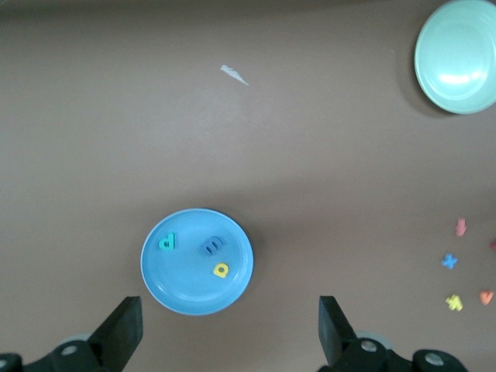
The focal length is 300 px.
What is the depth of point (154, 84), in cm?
51.3
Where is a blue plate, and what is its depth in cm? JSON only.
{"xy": [455, 49], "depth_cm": 55.4}
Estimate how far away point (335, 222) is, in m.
0.579
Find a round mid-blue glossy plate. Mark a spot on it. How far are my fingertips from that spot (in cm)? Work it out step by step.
Where the fingertips would meet: pixel (231, 302), depth ≈ 16.4 cm
Round mid-blue glossy plate: pixel (197, 255), depth ≈ 55.3 cm
Ahead = object depth − fingertip depth = 55.3 − 16.4 = 38.9 cm
Right of the fingertips ≈ -8.7 cm
Down from the fingertips ≈ 5.9 cm
Total distance = √(ahead² + right² + down²) = √(38.9² + (-8.7)² + 5.9²) = 40.3 cm
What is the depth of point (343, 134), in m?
0.560
